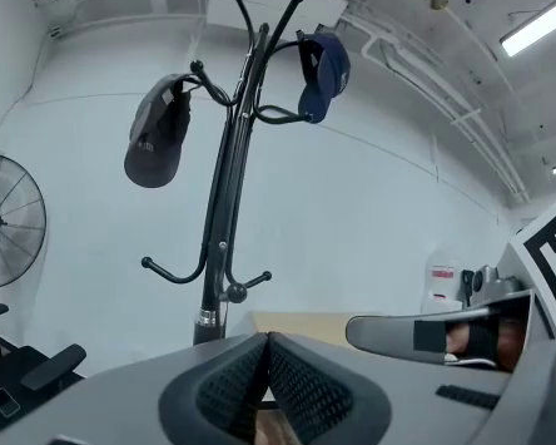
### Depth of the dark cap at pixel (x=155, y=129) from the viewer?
Somewhere near 39.4 cm.

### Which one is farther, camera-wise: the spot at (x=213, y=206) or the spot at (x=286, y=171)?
The spot at (x=286, y=171).

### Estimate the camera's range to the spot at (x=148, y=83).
Its depth is about 122.0 cm.

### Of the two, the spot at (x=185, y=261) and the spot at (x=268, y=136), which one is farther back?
The more distant is the spot at (x=268, y=136).

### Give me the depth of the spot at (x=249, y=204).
About 123.5 cm from the camera.

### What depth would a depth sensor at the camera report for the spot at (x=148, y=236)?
It's roughly 103.7 cm from the lens.

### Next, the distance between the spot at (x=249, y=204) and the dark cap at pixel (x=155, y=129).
About 85.6 cm.

